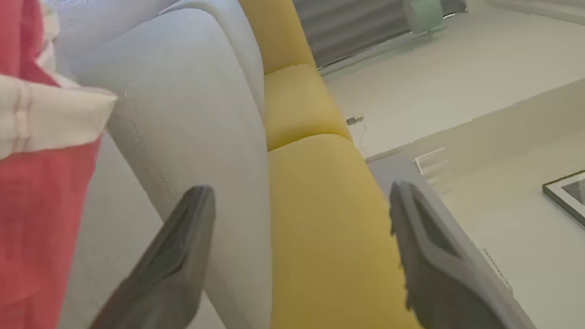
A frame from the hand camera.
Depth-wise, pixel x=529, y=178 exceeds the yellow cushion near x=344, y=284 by 1010 millimetres.
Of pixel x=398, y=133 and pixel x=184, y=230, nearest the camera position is pixel x=184, y=230.
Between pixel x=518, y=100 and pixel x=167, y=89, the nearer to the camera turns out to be pixel x=167, y=89.
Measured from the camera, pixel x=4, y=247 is 167 millimetres away.
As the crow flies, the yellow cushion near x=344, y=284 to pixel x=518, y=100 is 1560 millimetres.
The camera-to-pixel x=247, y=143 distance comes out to 1133 millimetres.
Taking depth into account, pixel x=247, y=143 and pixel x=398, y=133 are 1261 millimetres apart.
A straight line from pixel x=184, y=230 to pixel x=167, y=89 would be 674 millimetres long.
